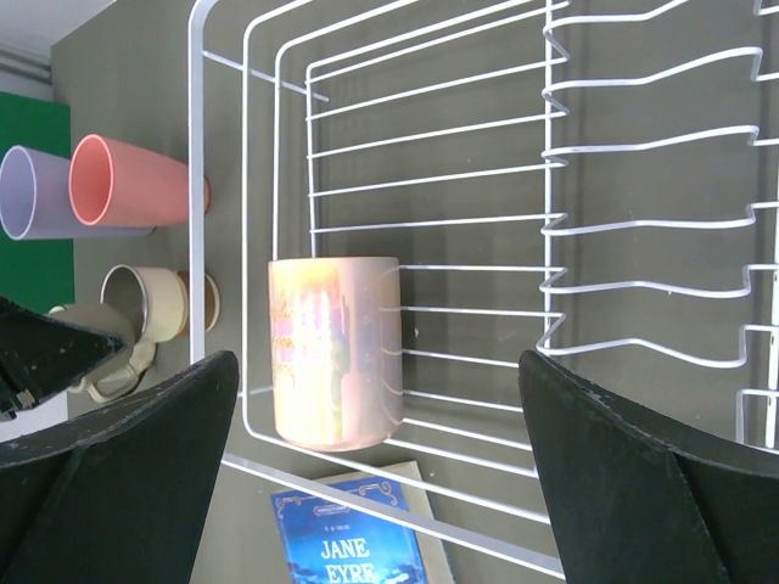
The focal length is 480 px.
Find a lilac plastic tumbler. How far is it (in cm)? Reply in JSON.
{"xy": [37, 212], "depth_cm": 42.8}
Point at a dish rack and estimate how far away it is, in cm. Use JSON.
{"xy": [336, 100], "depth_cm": 39.2}
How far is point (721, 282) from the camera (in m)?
0.25
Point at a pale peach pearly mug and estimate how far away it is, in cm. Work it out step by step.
Location: (334, 304)
Endpoints: (333, 257), (339, 451)
Size in the image = √((339 − 333)² + (451 − 257)²) = 194 px
Actual size ≈ 11.4 cm
Depth = focal length × actual size ÷ size in the image = 480 × 11.4 ÷ 194 = 28.2 cm
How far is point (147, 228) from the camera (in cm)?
53.1
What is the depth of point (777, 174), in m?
0.24
